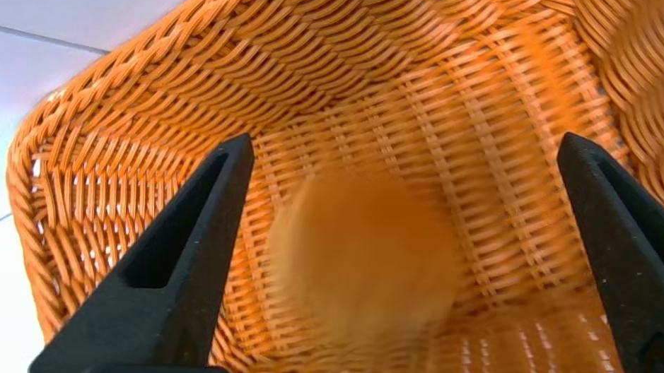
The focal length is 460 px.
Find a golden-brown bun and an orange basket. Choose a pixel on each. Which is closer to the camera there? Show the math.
Golden-brown bun: pixel (363, 256), depth ≈ 23.2 cm
Orange basket: pixel (474, 18), depth ≈ 20.0 cm
Comparison: 20.0 < 23.2
Closer to the camera: orange basket
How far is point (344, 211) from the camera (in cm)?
23.7
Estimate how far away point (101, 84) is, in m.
0.186
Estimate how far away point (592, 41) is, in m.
0.189
